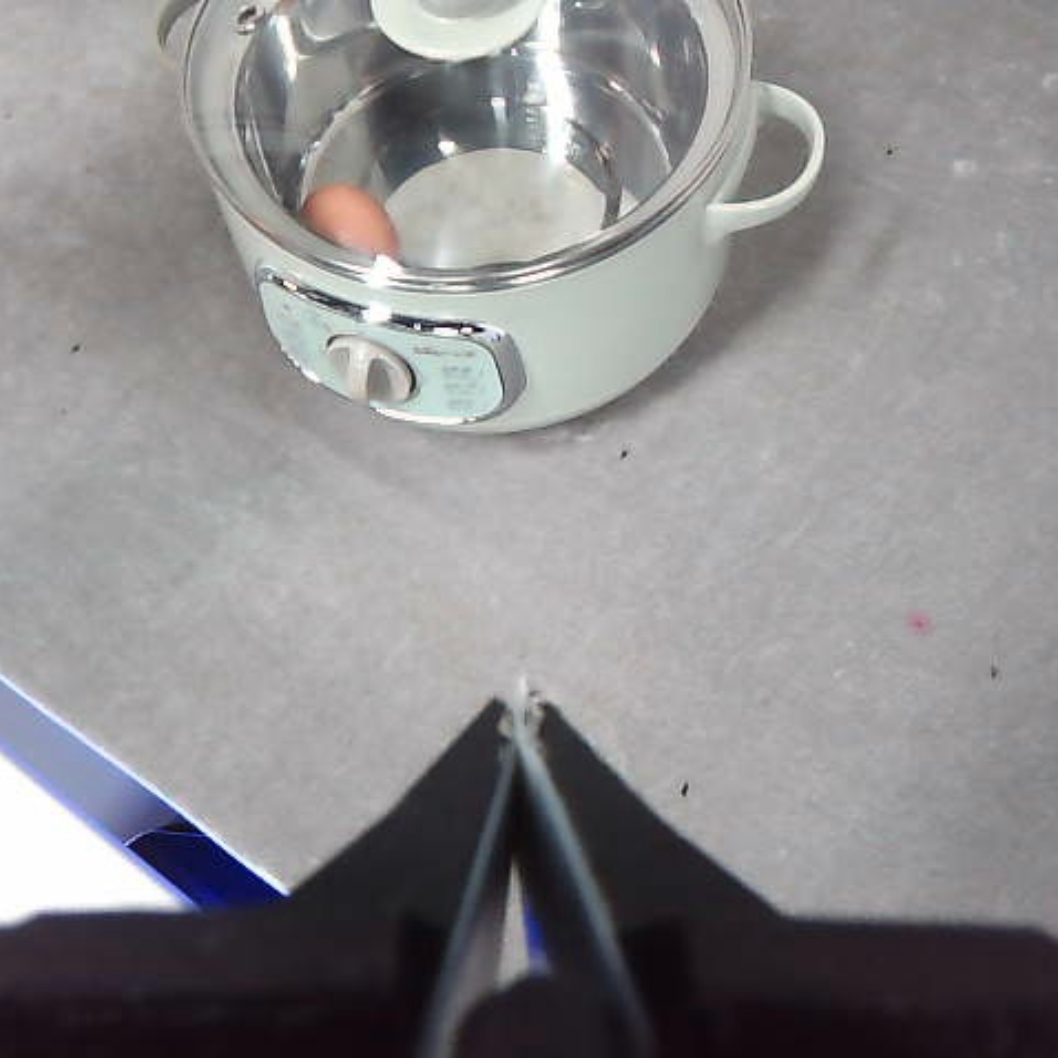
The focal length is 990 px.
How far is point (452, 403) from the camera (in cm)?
43.6
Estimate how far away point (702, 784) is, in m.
0.436
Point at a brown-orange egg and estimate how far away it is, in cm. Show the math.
Location: (350, 218)
Opposite edges: (307, 199), (397, 237)
Apparent size = sqrt((397 - 307)^2 + (237 - 199)^2) = 98 px
True size ≈ 4.6 cm
Distance from the camera = focal length * true size / apparent size = 990 * 4.6 / 98 = 46.5 cm
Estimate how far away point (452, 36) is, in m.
0.381
